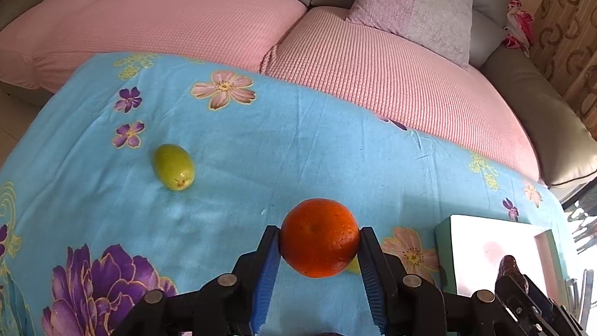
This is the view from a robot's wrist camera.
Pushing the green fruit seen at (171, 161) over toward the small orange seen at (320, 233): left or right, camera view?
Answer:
Right
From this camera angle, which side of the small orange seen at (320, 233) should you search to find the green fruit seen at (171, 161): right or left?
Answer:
Left
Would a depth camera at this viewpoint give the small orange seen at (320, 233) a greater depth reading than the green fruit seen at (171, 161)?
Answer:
No
